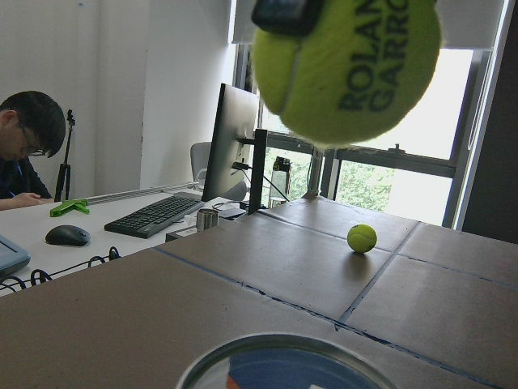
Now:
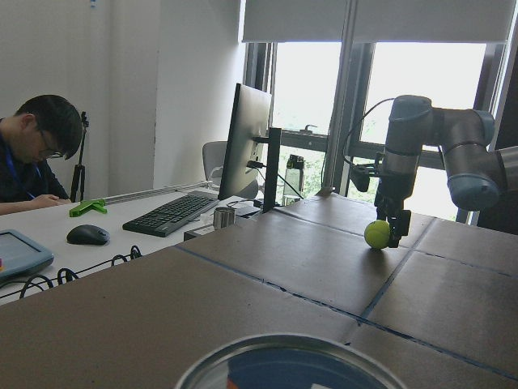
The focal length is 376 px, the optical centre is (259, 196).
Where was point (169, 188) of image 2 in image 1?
[155, 189]
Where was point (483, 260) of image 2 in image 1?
[465, 265]
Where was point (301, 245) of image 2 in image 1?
[283, 248]
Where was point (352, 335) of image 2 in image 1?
[329, 340]
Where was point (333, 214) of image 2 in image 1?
[318, 217]
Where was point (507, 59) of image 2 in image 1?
[493, 66]
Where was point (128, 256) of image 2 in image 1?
[106, 257]
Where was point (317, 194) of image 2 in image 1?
[303, 197]
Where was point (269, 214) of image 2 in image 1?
[254, 216]
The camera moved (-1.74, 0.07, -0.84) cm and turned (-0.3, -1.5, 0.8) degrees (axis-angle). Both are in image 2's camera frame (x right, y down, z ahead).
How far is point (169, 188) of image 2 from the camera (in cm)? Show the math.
Same point in image 1: (155, 189)
Lens distortion: small
Without the rotation = (155, 189) rotated by (0.3, 1.5, -0.8) degrees = (165, 188)
Disparity in x = 165 - 169 = -4 px, too small to triangulate
Depth by eye: about 165.4 cm
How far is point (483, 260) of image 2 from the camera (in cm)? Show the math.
Same point in image 1: (465, 265)
Lens distortion: small
Without the rotation = (465, 265) rotated by (0.3, 1.5, -0.8) degrees = (479, 261)
Disparity in x = 479 - 483 = -4 px, too small to triangulate
Depth by eye: about 88.0 cm
